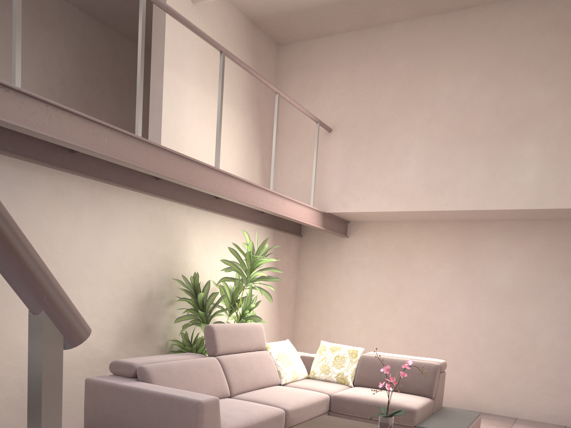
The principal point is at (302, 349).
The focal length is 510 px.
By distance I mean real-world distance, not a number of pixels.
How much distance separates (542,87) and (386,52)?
173 cm

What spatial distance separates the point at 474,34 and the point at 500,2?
1.13ft

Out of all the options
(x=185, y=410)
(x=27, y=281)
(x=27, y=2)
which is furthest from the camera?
(x=27, y=2)

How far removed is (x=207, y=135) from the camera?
526cm

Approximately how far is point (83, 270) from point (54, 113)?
137 cm

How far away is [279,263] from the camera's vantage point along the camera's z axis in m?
6.61

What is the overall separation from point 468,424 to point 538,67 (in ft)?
11.6

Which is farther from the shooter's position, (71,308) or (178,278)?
(178,278)

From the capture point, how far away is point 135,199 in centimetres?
440

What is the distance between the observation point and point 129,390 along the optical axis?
3.17m

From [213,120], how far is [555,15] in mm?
3460

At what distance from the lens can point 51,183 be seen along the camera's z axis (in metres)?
3.70

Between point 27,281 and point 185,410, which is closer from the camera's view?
point 27,281

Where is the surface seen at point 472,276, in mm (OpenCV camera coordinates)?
(1996, -852, 5957)

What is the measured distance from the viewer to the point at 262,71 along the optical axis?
5978 millimetres

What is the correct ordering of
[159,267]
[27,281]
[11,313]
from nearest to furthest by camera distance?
1. [27,281]
2. [11,313]
3. [159,267]

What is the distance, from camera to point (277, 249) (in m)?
6.53

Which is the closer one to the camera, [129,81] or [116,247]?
[116,247]

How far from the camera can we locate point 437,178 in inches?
213

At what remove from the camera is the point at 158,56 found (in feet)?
15.3

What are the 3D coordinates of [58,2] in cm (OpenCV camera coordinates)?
(-265, -376, 548)

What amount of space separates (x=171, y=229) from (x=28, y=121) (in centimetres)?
205

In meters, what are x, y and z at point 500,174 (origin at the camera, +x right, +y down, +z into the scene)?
(2.00, -1.77, 5.11)
